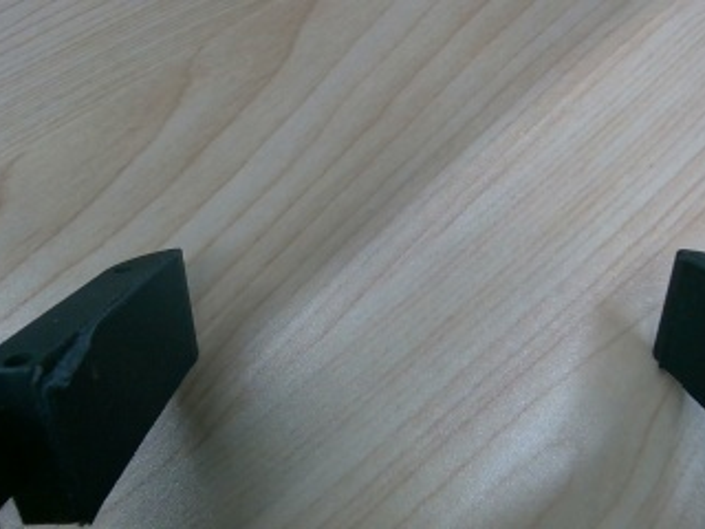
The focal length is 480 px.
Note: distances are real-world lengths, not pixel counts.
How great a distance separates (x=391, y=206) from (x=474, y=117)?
35mm

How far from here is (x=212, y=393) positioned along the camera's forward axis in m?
0.100

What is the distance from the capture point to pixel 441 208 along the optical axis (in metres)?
0.114

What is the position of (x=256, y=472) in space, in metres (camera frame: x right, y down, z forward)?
(-0.018, 0.040, 0.093)

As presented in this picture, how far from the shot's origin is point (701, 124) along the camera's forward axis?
119 millimetres

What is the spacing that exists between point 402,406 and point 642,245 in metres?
0.067

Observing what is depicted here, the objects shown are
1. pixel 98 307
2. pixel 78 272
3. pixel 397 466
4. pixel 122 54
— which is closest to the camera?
pixel 98 307

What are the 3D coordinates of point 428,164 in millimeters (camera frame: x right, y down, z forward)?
(19, -25, 119)

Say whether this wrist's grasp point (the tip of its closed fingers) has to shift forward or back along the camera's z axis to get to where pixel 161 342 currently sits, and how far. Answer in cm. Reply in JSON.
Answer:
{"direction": "back", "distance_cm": 3.2}

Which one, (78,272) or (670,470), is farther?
(78,272)

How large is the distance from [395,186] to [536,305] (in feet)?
0.143

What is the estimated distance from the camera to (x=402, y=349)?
0.329 ft

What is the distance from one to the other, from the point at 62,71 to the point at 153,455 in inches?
4.37

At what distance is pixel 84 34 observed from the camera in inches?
5.77

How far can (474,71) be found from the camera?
5.15 inches

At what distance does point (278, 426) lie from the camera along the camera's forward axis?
0.315 feet

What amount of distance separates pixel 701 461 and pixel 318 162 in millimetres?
105

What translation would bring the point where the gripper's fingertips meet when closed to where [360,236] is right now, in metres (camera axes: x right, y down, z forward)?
(-0.016, -0.008, 0.001)

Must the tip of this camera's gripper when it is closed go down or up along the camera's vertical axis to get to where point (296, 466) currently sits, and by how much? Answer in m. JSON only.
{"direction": "down", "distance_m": 0.037}

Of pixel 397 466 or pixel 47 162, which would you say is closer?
pixel 397 466

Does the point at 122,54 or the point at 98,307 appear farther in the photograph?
the point at 122,54

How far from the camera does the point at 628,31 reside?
134 millimetres

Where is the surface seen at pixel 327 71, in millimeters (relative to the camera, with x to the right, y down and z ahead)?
(-7, -54, 134)

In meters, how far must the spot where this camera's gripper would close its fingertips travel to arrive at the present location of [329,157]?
0.039

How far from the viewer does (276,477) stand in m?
0.092

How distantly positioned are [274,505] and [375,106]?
9.7 cm

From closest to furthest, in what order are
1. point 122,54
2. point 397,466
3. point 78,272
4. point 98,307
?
point 98,307
point 397,466
point 78,272
point 122,54
